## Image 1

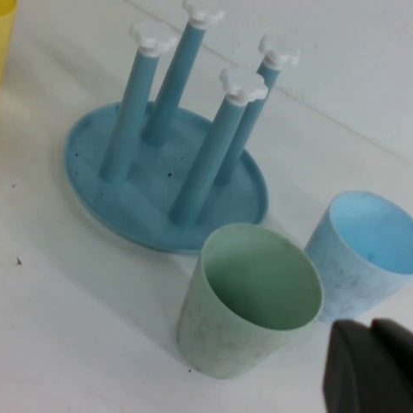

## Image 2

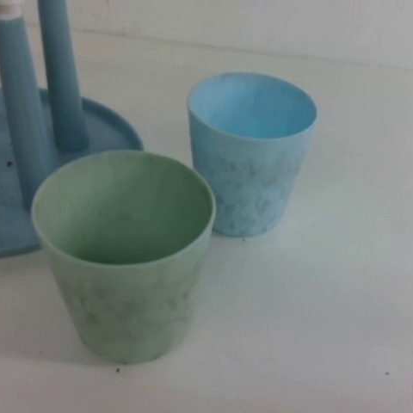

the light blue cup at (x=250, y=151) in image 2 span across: 3 inches
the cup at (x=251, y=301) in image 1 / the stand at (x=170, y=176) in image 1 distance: 6 inches
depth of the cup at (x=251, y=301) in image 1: 14 inches
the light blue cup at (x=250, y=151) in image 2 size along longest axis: 4 inches
